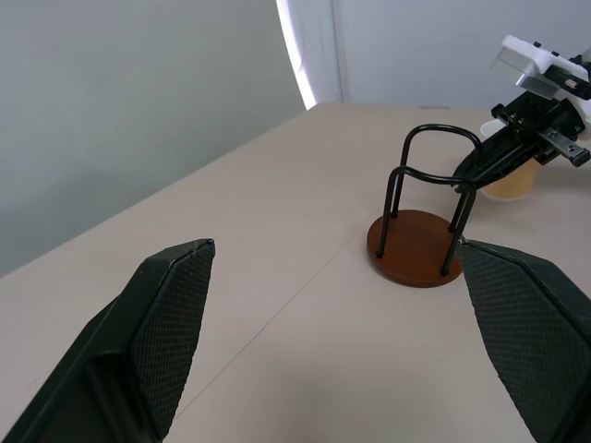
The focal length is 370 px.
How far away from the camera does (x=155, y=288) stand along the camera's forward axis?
68 millimetres

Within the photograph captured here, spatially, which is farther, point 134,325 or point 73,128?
point 73,128

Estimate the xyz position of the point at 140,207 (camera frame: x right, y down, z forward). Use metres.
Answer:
(-0.270, -0.027, 0.630)

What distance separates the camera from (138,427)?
64 millimetres

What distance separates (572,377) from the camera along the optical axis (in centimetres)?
6.1

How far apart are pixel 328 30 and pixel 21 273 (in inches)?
34.36

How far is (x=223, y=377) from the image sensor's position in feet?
0.953

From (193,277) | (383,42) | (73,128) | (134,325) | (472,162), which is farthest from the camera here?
(383,42)

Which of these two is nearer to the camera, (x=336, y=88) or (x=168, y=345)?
(x=168, y=345)

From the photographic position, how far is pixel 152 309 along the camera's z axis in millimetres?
65

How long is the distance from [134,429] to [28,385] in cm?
36.0

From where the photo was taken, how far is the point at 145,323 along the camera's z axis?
62 mm

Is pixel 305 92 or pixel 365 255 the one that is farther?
pixel 305 92

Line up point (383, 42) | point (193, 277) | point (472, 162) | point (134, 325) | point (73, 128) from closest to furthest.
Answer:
point (134, 325), point (193, 277), point (472, 162), point (73, 128), point (383, 42)

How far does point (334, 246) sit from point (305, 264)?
42 mm

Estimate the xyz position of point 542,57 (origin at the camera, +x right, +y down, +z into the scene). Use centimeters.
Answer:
(18.3, -12.3, 26.6)

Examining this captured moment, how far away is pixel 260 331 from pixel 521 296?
28.0 cm

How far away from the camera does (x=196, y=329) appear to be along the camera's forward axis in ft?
0.286

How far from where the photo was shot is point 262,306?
355mm

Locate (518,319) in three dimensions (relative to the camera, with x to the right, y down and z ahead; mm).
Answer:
(47, 20, 76)

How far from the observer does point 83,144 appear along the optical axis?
648 mm

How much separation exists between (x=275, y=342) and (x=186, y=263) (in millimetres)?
252
